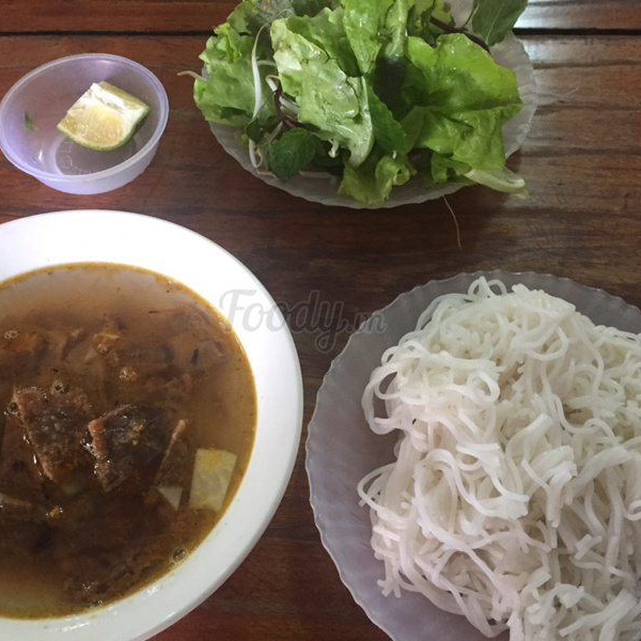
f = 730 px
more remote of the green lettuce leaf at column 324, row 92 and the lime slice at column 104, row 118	The lime slice
